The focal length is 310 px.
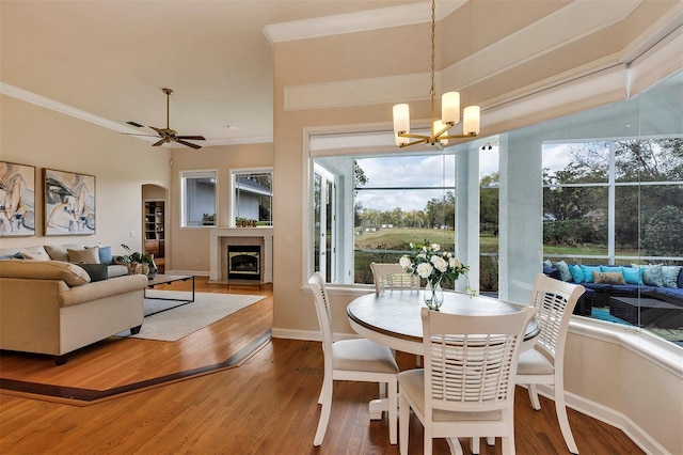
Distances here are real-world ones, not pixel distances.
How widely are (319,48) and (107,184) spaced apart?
5607 mm

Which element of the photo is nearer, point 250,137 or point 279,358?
point 279,358

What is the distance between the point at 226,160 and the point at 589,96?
7278 mm

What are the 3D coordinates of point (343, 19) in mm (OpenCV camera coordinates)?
(17, -2194, 3295)

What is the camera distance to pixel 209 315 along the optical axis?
176 inches

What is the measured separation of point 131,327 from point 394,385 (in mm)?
3200

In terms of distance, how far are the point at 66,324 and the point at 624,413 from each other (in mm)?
4359

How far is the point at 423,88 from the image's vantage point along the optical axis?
127 inches

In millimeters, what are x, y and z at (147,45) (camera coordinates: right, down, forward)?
(-2351, -2208, 3783)

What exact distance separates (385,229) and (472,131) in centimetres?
227

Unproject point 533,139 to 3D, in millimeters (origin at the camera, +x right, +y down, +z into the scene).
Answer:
(1761, -809, 2865)

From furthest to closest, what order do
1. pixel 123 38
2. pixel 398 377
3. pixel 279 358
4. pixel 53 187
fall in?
pixel 53 187 → pixel 123 38 → pixel 279 358 → pixel 398 377

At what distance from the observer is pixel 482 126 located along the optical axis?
294 cm

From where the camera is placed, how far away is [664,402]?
173cm

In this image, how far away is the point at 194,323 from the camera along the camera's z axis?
13.5 feet

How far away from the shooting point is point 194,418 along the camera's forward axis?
6.88ft

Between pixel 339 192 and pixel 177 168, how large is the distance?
18.5ft

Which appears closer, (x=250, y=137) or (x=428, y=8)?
(x=428, y=8)

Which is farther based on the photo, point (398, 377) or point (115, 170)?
point (115, 170)

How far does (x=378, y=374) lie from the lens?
183 cm

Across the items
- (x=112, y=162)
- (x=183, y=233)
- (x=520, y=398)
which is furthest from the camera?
(x=183, y=233)

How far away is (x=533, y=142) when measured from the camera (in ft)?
9.47

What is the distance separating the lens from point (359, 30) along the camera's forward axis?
3.35 m
